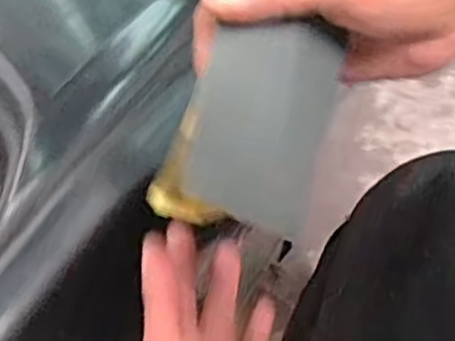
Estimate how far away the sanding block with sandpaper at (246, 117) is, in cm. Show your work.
Edge pixels: (279, 20), (220, 219)
Actual size ≈ 9.2 cm
Size in pixels = sqrt((279 - 220)^2 + (219 - 20)^2) = 208 px
Focal length ≈ 690 px
Distance = focal length * actual size / size in pixels = 690 * 9.2 / 208 = 30.5 cm
